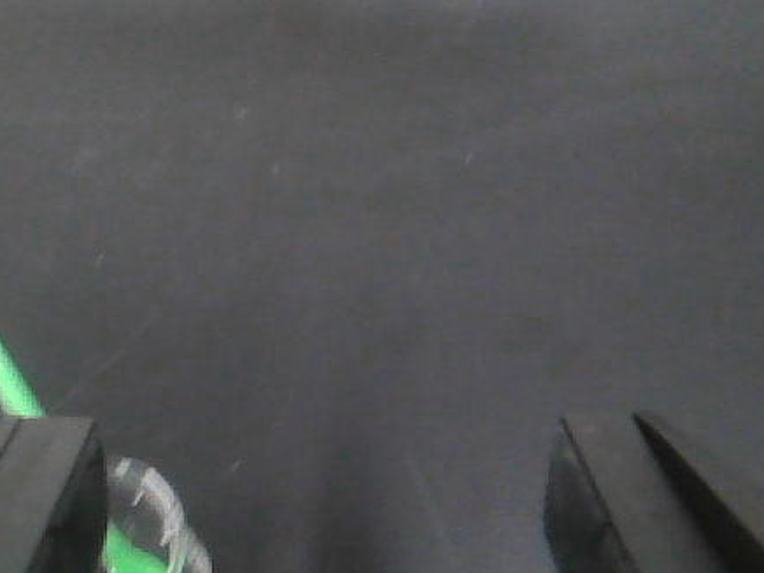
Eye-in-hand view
Input: You're looking through the wrist camera. How would you move to aim straight at the green spoon? [centimetres]
Output: left by 5.6 and down by 10.8
Input: what's the forward distance to the green spoon from the fingertips along the gripper's axis
[centimetres] Just the number.
Output: 10.1
